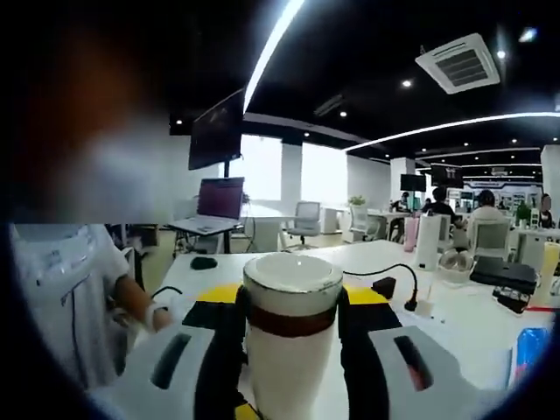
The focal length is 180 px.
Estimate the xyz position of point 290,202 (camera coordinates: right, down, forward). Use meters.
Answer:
(0.017, -0.051, 4.835)

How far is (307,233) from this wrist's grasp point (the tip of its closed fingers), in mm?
2895

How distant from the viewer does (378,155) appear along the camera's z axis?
5.58 m

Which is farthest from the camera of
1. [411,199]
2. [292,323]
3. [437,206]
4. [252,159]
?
[252,159]

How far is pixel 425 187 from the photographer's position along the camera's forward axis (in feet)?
9.60

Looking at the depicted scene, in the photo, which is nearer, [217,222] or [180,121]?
[217,222]

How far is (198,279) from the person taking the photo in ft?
1.57

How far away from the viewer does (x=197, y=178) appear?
3.89 meters

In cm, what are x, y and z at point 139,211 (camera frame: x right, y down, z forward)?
(-215.8, 9.9, 201.9)

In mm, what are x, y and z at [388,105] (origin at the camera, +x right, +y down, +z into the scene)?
(1896, -1907, 2824)

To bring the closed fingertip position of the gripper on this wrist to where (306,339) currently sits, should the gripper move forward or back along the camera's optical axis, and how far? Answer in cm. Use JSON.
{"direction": "back", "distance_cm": 4.7}

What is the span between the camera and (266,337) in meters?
0.08

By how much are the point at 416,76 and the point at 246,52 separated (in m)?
2.46

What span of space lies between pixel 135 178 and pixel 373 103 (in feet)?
13.61

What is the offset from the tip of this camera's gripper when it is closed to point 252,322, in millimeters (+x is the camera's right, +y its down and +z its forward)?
(-32, 12, -39)

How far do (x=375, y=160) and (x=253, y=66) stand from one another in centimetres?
488.5

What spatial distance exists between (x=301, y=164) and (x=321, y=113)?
64.41 inches

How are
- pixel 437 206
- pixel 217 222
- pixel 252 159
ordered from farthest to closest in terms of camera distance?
pixel 252 159 > pixel 437 206 > pixel 217 222

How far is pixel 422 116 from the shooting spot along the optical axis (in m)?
2.77

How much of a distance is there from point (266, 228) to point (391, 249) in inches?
78.41

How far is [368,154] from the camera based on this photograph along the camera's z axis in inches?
216.29

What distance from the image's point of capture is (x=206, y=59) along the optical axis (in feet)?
6.06

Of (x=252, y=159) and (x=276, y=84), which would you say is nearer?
(x=276, y=84)

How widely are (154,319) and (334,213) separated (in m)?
4.53

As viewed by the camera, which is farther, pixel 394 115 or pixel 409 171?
pixel 409 171

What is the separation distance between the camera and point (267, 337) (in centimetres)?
8.3

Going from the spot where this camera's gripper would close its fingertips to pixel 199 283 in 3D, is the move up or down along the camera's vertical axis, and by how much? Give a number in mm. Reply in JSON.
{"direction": "down", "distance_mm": 173}
